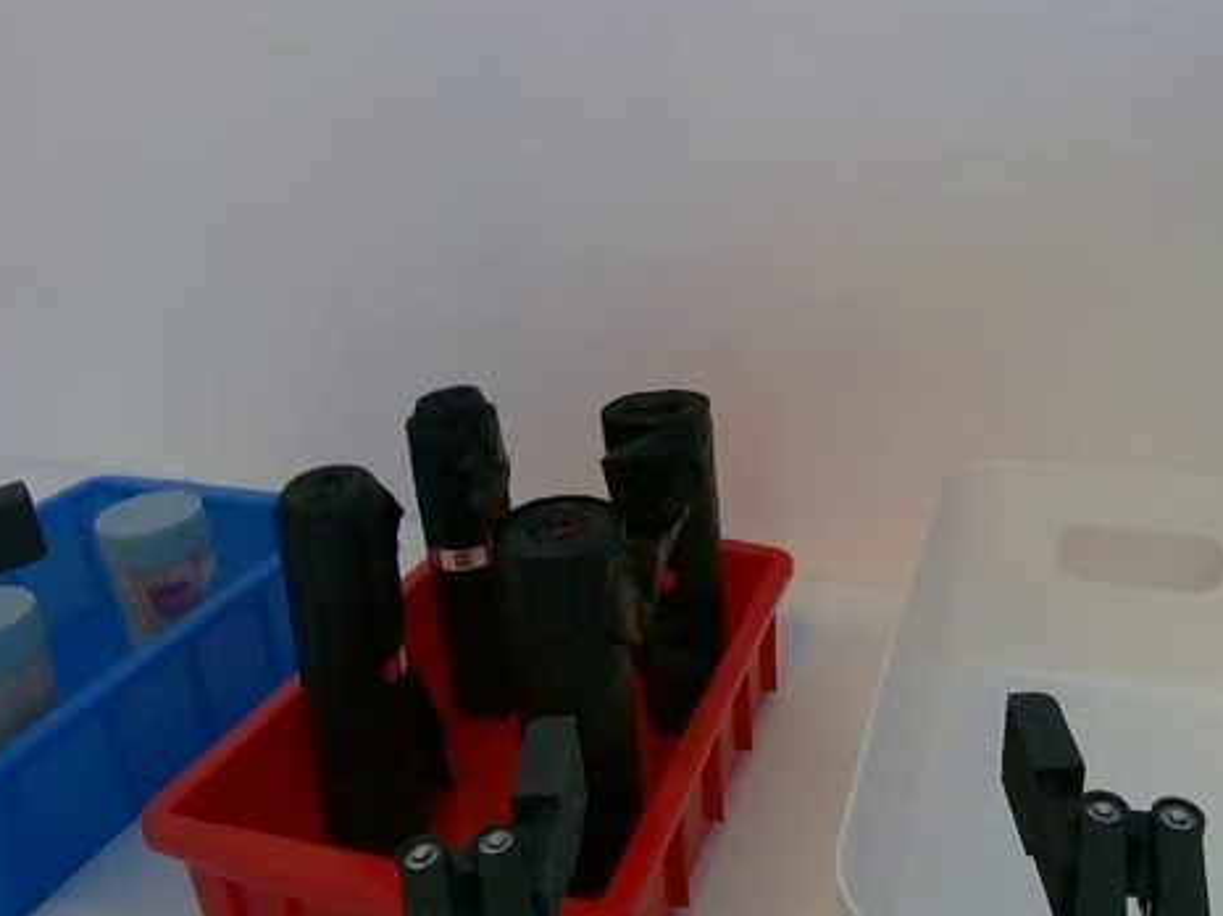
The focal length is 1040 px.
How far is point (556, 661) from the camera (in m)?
0.34
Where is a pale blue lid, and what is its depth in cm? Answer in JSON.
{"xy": [151, 530], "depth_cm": 51.1}
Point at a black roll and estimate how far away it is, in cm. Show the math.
Position in the image: (380, 743)
Endpoints: (300, 670), (404, 652)
Span in the image = √((404 - 300)² + (670 - 652)²) = 106 px
True span ≈ 3.7 cm
Distance = focal length · true span / span in the image = 1040 · 3.7 / 106 = 36.3 cm
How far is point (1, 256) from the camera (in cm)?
70.9
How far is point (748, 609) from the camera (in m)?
0.48
